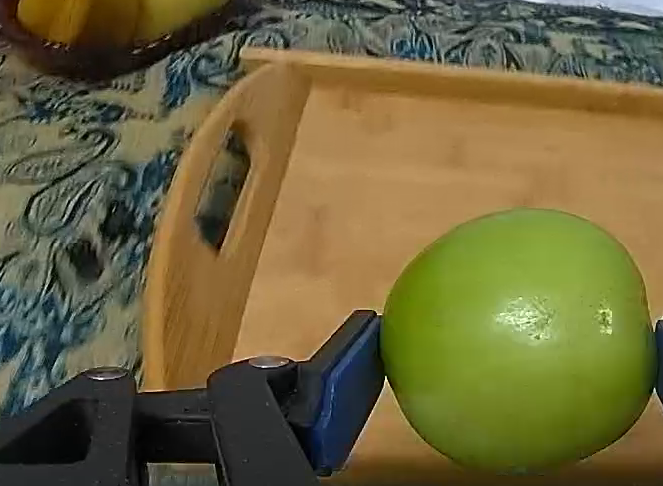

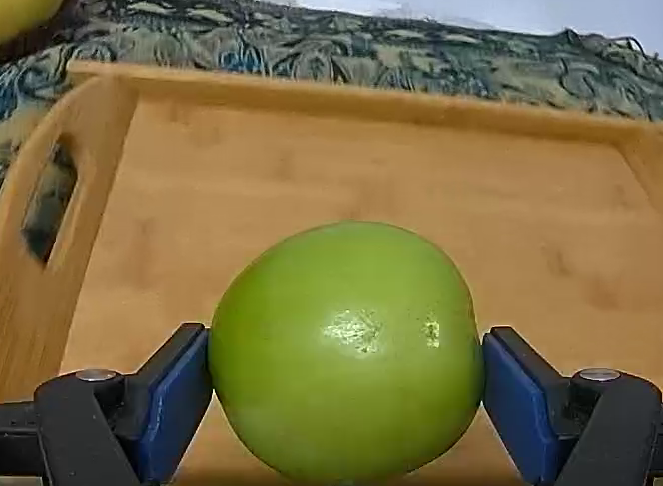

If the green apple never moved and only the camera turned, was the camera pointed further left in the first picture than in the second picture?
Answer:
yes
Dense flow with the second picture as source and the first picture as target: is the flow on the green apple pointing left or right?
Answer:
right
